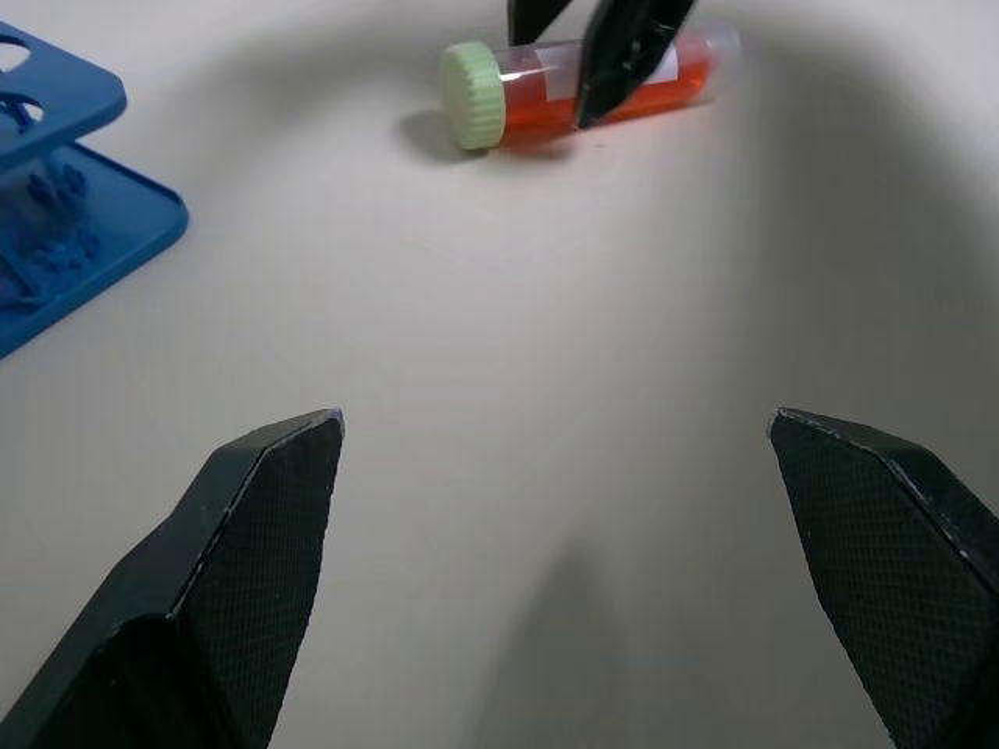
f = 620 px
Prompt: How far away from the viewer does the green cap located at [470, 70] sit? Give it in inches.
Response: 7.9 inches

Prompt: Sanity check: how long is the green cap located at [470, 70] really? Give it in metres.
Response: 0.034 metres

